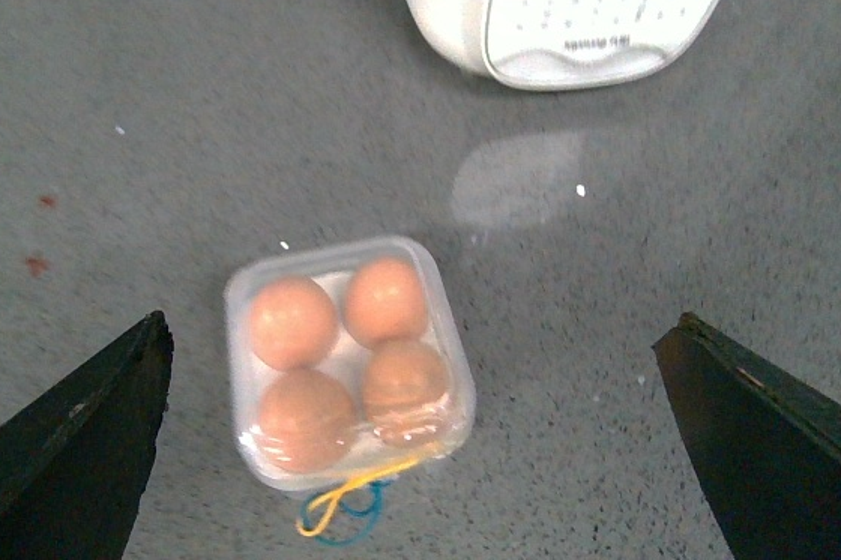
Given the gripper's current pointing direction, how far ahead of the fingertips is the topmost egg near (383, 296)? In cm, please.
13.6 centimeters forward.
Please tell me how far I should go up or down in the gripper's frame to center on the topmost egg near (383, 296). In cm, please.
9.9 centimeters down.
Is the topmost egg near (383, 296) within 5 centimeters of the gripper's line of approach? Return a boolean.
false
